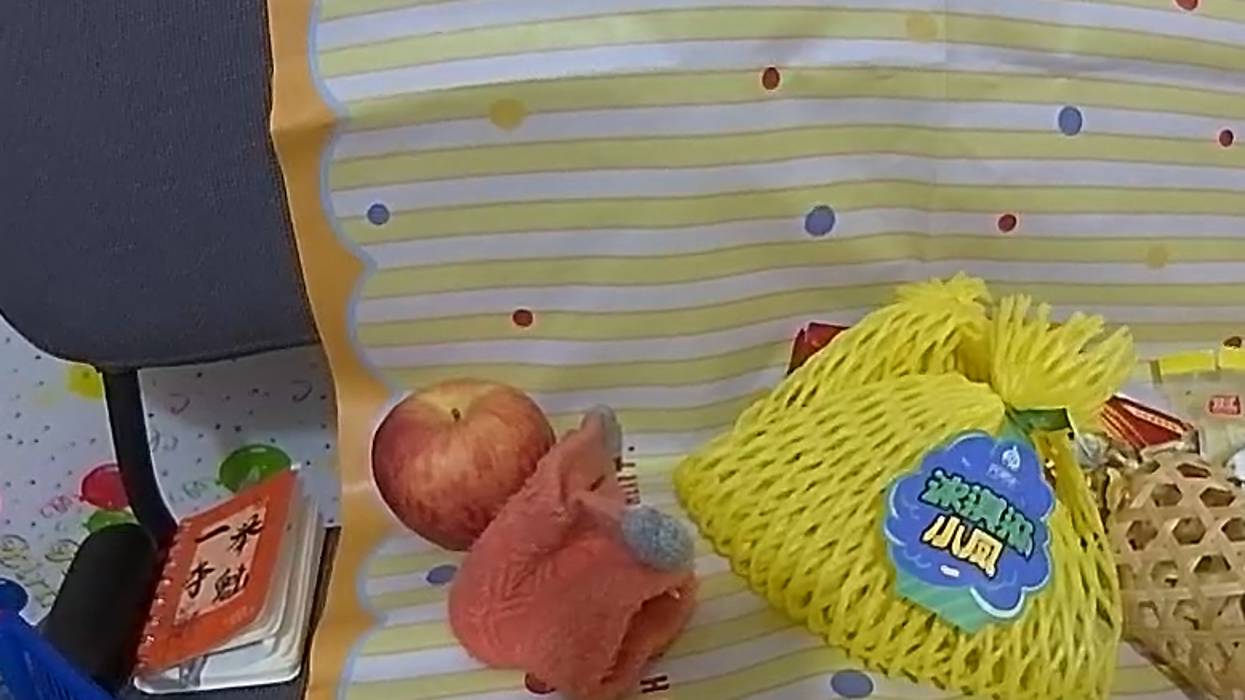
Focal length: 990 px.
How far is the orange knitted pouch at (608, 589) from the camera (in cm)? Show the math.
Real span ≈ 8.3 cm
Endpoints: (501, 506), (673, 640)
Span in the image = √((673 − 501)² + (640 − 506)²) = 218 px
Depth = focal length × real span / span in the image = 990 × 8.3 / 218 = 37.7 cm
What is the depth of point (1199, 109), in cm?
42.5
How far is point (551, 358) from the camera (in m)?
0.454
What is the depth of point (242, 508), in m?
0.433
